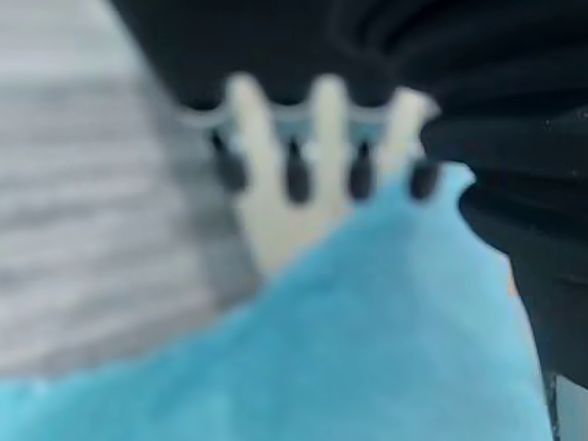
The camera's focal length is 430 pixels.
Of the spot at [487, 10] and the spot at [346, 49], nearest the camera position is the spot at [487, 10].
Relative to the camera, the spot at [177, 102] sits at a depth of thirteen centimetres.
The range from the camera to the spot at [509, 54] is six centimetres.
The image puts the spot at [442, 125] at a depth of eight centimetres.
In camera coordinates, the spot at [540, 223] has a depth of seven centimetres.
The camera is separated from the spot at [565, 54] by six centimetres.
